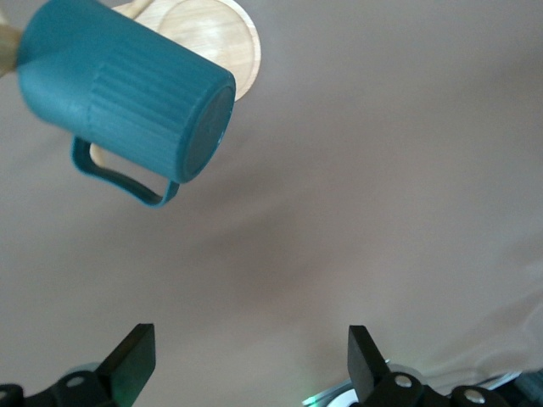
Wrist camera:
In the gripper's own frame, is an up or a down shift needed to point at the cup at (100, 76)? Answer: up
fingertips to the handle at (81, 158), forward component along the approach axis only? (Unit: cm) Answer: 6.9 cm
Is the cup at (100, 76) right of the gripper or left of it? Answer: left
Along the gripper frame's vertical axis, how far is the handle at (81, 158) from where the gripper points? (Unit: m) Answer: up 0.090 m
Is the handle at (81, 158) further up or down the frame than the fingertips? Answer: up
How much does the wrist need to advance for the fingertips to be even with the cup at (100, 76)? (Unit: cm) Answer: 0.7 cm
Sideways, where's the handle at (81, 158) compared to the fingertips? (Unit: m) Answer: left 0.122 m
